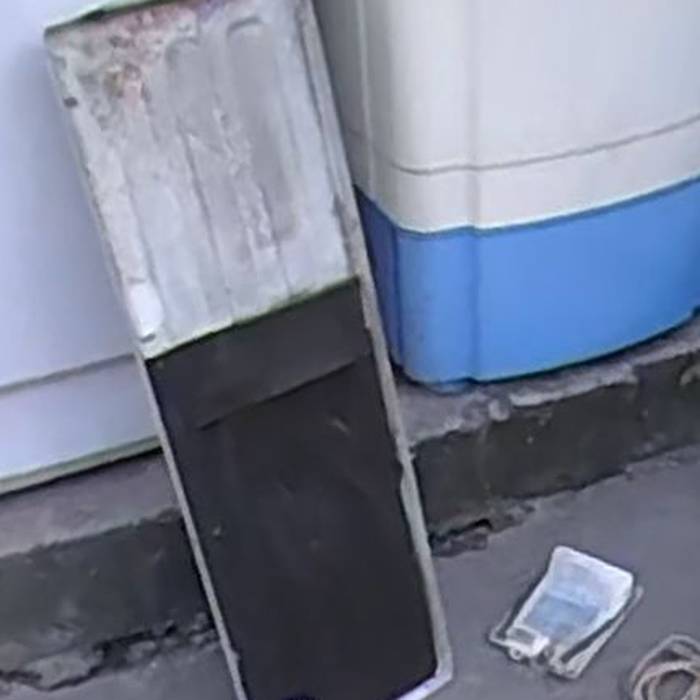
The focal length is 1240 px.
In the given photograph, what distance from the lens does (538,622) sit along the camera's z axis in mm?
1384

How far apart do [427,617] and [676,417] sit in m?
0.407

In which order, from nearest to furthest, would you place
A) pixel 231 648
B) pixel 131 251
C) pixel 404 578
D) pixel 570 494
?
pixel 131 251, pixel 231 648, pixel 404 578, pixel 570 494

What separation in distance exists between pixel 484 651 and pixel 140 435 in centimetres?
46.3

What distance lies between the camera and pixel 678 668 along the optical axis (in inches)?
51.33

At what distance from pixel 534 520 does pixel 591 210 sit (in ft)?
1.336

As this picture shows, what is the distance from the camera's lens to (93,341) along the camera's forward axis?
1163 mm

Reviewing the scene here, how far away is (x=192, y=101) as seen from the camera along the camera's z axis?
108.8cm

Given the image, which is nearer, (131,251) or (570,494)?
(131,251)

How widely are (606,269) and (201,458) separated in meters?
0.506

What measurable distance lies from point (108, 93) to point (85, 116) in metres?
0.029

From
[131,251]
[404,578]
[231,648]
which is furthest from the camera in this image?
[404,578]

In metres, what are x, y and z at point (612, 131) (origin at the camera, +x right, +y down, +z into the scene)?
(0.382, -0.319, 1.829)

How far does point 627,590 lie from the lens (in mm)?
1381

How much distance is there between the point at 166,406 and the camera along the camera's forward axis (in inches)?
44.11

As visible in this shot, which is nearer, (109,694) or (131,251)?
(131,251)

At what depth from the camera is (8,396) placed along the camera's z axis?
46.97 inches

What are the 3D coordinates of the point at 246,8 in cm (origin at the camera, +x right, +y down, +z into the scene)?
(-9.1, -30.0, 109.3)

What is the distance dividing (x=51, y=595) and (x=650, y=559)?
66.6 centimetres

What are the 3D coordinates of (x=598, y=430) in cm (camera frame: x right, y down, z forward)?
(29.3, 9.5, 147.6)

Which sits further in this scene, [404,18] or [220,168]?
[404,18]

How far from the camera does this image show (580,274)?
4.432 feet

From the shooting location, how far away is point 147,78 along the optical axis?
41.85 inches
